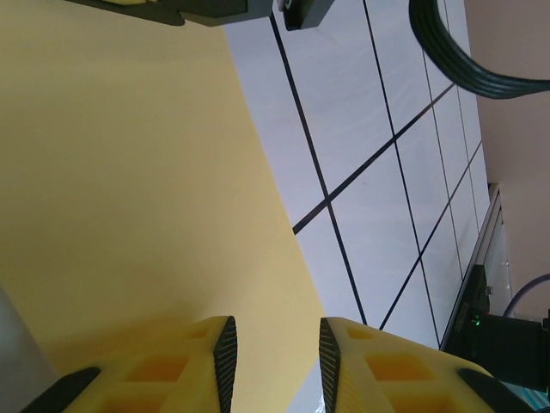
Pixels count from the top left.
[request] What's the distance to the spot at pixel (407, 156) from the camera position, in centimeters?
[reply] I'd estimate 26 cm.
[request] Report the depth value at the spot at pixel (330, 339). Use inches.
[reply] It's about 3 in away.
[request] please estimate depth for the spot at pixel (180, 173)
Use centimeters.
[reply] I'd estimate 11 cm.
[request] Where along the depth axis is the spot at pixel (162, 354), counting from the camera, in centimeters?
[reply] It's about 7 cm away.
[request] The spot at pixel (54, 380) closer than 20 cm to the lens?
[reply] yes
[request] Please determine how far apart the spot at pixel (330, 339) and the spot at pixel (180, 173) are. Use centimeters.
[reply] I'd say 7 cm.
